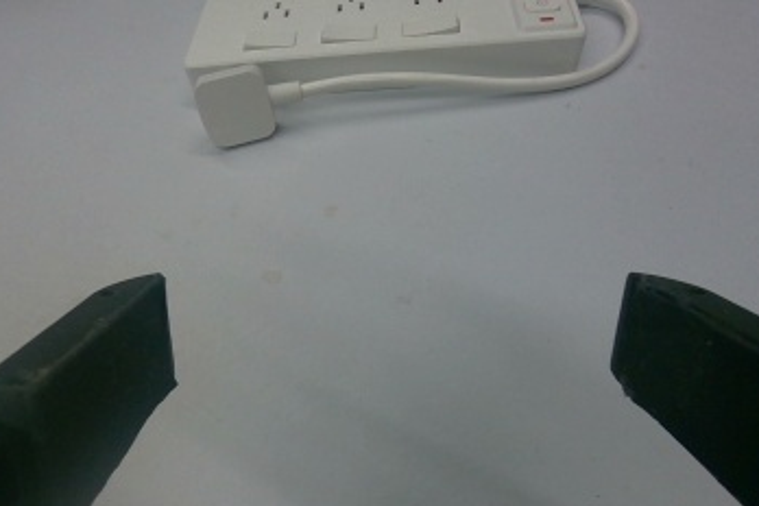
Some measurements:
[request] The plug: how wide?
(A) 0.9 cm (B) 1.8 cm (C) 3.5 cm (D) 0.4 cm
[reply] (C) 3.5 cm
